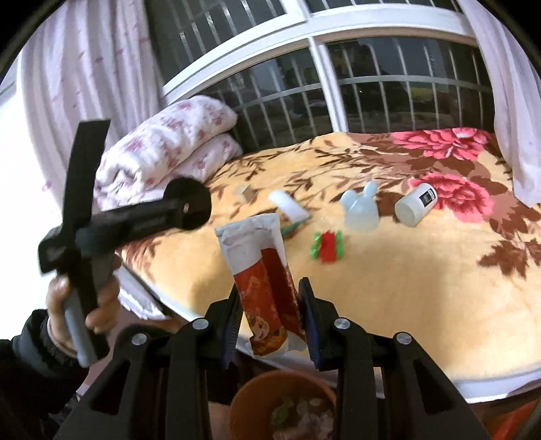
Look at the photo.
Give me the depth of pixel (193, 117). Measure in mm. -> 629 millimeters or so.
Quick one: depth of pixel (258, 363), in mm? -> About 617 millimeters.
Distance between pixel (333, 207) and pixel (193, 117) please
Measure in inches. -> Around 23.5 inches, point to point.
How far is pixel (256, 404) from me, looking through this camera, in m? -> The camera is 0.402 meters from pixel (256, 404).
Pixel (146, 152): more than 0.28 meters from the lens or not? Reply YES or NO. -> YES
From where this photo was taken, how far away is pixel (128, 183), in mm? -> 538 millimeters from the camera.
